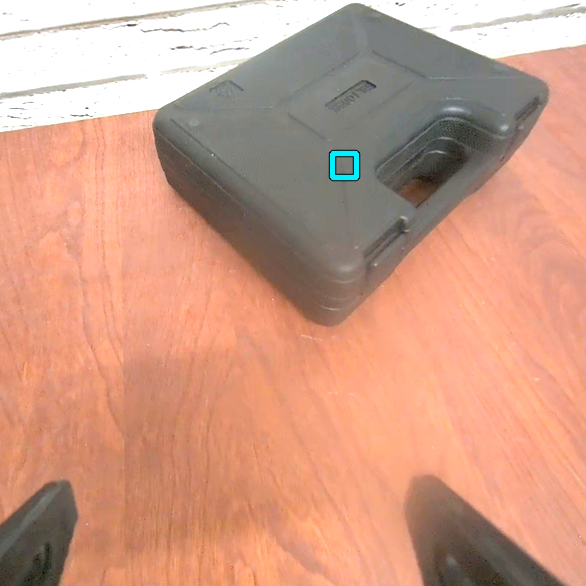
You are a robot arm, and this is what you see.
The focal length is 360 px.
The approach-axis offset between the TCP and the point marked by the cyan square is 0.17 meters.
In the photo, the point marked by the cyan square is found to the right of the gripper.
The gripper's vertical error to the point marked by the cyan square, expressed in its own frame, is 0.05 meters up.
